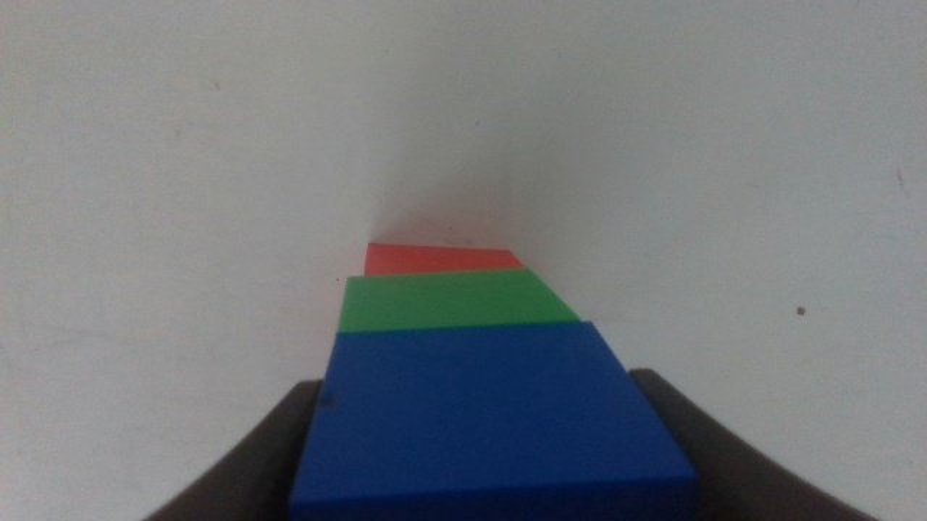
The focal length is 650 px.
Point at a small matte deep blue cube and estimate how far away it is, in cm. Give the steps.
Pixel: (484, 421)
Edges: (314, 424), (658, 420)
Apparent size = sqrt((658 - 314)^2 + (424 - 420)^2) = 344 px
Actual size ≈ 5.1 cm
Depth = focal length * actual size / apparent size = 650 * 5.1 / 344 = 9.6 cm
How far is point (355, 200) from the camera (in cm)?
21.7
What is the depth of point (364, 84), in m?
0.211
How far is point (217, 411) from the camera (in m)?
0.226
